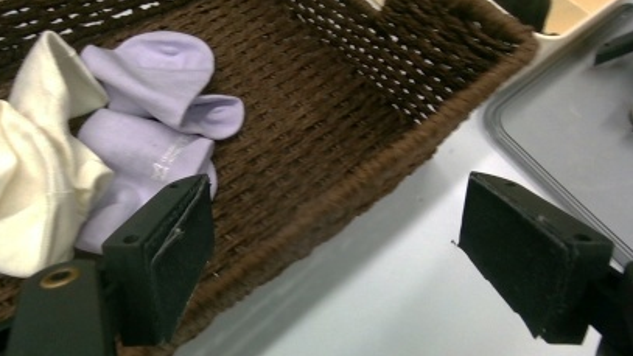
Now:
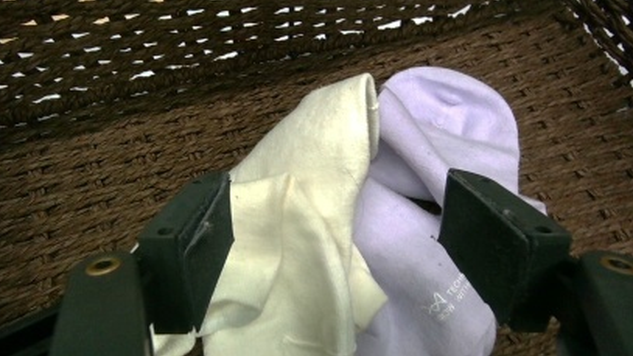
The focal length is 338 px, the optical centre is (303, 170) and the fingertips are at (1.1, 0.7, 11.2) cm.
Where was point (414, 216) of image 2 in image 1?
[134, 122]
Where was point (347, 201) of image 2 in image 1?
[53, 110]
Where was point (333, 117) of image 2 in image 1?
[33, 63]
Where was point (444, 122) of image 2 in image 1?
[165, 65]
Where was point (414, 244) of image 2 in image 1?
[135, 138]
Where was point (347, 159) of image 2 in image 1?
[46, 85]
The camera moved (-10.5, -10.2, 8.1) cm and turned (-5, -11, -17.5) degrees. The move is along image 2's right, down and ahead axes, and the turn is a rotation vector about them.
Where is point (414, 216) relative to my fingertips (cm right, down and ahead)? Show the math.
In image 1: (134, 122)
Lens distortion: small
With the camera's turn undone = (134, 122) rotated by (5, 11, 17.5) degrees = (230, 59)
Disparity in x = 230 - 414 = -184 px
Pixels from centre = 230 - 303 = -73 px
Depth = (focal length * move right - pixels from centre * move ahead) / disparity = (338 * (-10.5) - (-73) * 8.1) / (-184) = (-3549 - (-591.3)) / (-184) = -2957.7 / (-184) = 16.1 cm
Right of the camera = (x - centre x) * depth / focal length = (414 - 303) * 16.1 / 338 = 5.3 cm
Down from the camera = (y - centre y) * depth / focal length = (216 - 170) * 16.1 / 338 = 2.2 cm
Offset = (right, down, depth) - fingertips = (5.3, 2.2, 16.1) - (1.1, 0.7, 11.2) = (4.2, 1.5, 4.9) cm
Between the fingers? no
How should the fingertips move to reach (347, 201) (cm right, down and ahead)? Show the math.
In image 1: (53, 110)
Lens distortion: small
With the camera's turn undone = (53, 110) rotated by (5, 11, 17.5) degrees = (166, 29)
Disparity in x = 166 - 347 = -181 px
Pixels from centre = 166 - 303 = -137 px
Depth = (focal length * move right - pixels from centre * move ahead) / disparity = (338 * (-10.5) - (-137) * 8.1) / (-181) = (-3549 - (-1109.7)) / (-181) = -2439.3 / (-181) = 13.5 cm
Right of the camera = (x - centre x) * depth / focal length = (347 - 303) * 13.5 / 338 = 1.8 cm
Down from the camera = (y - centre y) * depth / focal length = (201 - 170) * 13.5 / 338 = 1.2 cm
Offset = (right, down, depth) - fingertips = (1.8, 1.2, 13.5) - (1.1, 0.7, 11.2) = (0.7, 0.5, 2.3) cm
Between the fingers? no
